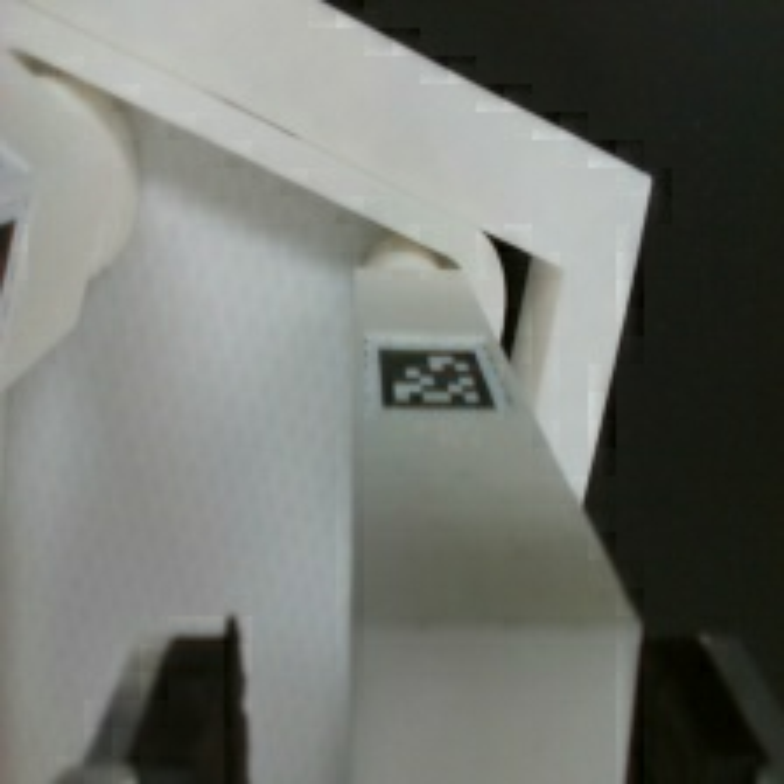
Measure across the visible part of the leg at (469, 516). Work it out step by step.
Real size ≈ 3.0 cm
Edge pixels: (358, 515), (585, 519)
Apparent size = sqrt((585 - 358)^2 + (519 - 515)^2) = 227 px
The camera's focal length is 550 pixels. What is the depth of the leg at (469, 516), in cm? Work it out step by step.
Distance from the camera = focal length * real size / apparent size = 550 * 3.0 / 227 = 7.3 cm
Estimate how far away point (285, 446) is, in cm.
19.0
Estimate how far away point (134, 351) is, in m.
0.182
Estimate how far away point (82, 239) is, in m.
0.140
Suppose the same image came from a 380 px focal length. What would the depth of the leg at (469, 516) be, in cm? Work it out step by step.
Distance from the camera = focal length * real size / apparent size = 380 * 3.0 / 227 = 5.0 cm
